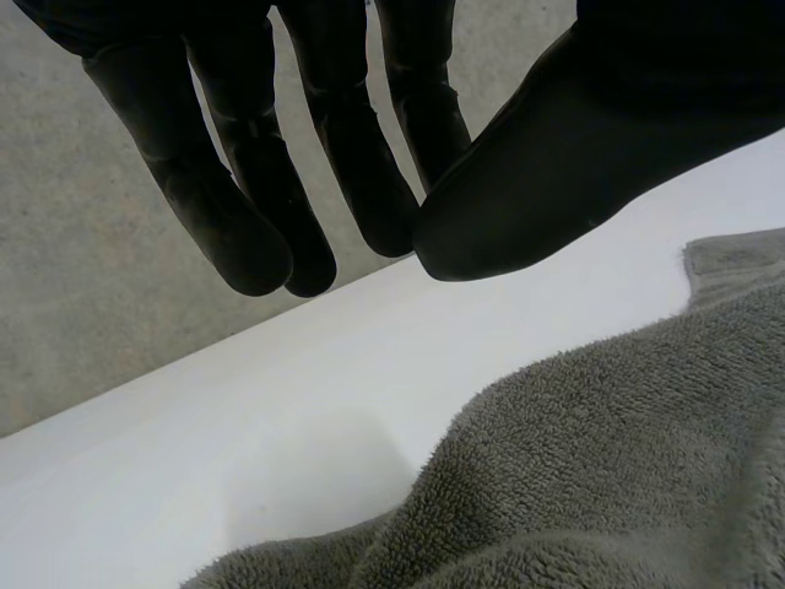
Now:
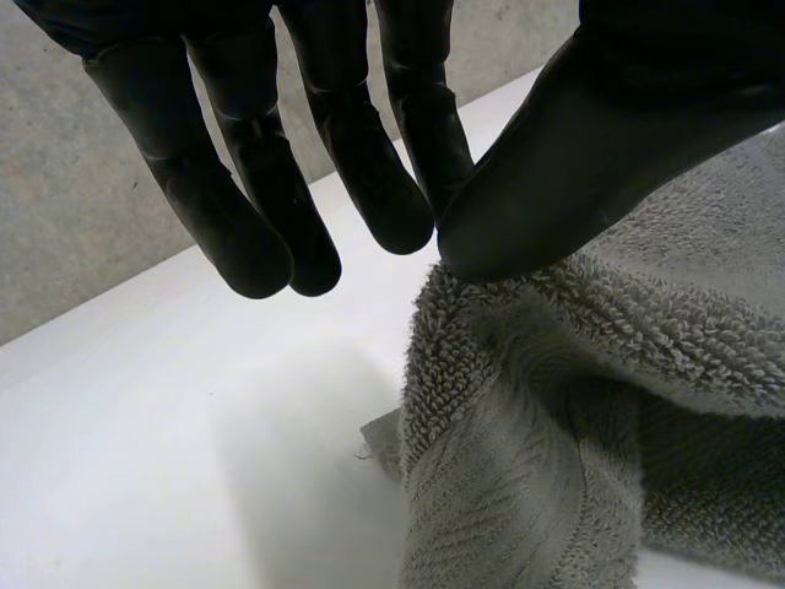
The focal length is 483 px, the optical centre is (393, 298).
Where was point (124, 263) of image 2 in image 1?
[193, 335]
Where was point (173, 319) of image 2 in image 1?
[233, 403]
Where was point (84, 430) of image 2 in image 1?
[117, 531]
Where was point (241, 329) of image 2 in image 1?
[305, 425]
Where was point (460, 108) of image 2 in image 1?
hidden
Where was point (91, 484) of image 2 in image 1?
out of view
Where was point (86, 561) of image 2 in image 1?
out of view
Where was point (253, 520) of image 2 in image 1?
out of view
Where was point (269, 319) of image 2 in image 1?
[338, 417]
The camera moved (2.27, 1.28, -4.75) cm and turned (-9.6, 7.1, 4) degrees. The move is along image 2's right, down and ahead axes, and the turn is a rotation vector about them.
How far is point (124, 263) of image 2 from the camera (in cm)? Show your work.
Same point in image 1: (193, 335)
Lens distortion: small
Corrected for the turn = (193, 335) rotated by (9.6, -7.1, -4) degrees = (119, 271)
Parallax in y = 271 − 263 = 8 px, too small to triangulate
Depth ≈ 61.6 cm
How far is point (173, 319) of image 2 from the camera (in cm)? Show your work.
Same point in image 1: (233, 403)
Lens distortion: small
Corrected for the turn = (233, 403) rotated by (9.6, -7.1, -4) degrees = (173, 337)
Parallax in y = 337 − 319 = 18 px
Pixels from centre = 337 − 298 = 39 px
Depth = (focal length × move down − pixels from centre × move ahead) ÷ parallax = (483 × 1.28 − 39 × (-4.75)) ÷ 18 = (618.24 − (-185.25)) ÷ 18 = 803.49 ÷ 18 = 44.6 cm
